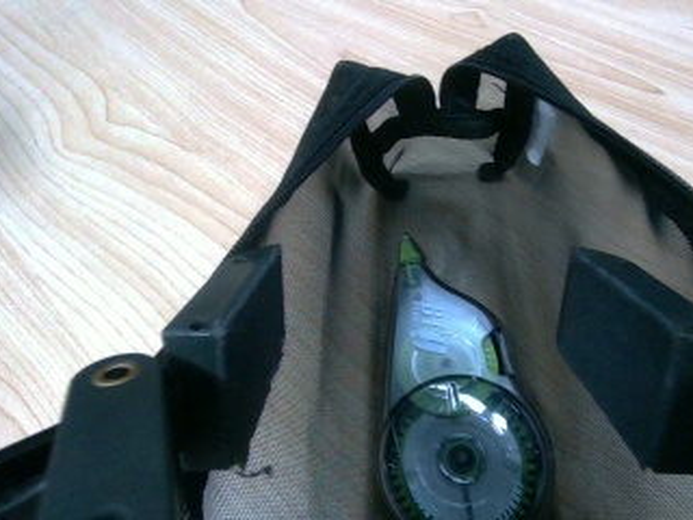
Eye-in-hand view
Checking the spot at [33, 154] against the spot at [685, 401], the one with less depth is the spot at [685, 401].
In the real scene, the spot at [224, 289] and the spot at [685, 401] are separated by 7.4 cm, point to point.
Of the spot at [412, 146] and the spot at [224, 289], the more remote from the camera is the spot at [412, 146].
